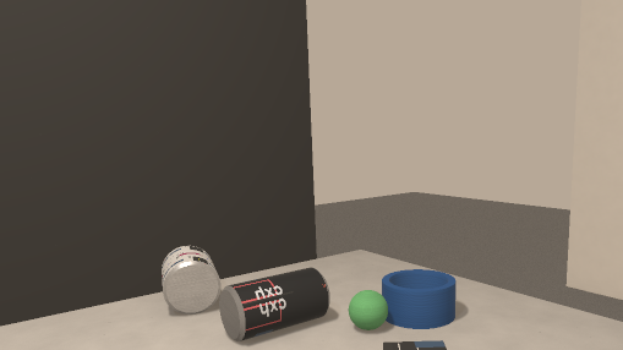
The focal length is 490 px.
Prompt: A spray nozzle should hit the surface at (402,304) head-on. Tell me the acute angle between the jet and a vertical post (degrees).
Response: approximately 90°

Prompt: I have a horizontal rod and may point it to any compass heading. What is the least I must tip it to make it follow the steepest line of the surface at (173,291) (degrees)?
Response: approximately 90°

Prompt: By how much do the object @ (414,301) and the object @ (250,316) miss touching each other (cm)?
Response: approximately 7cm

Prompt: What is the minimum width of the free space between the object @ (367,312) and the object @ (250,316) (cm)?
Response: approximately 3cm

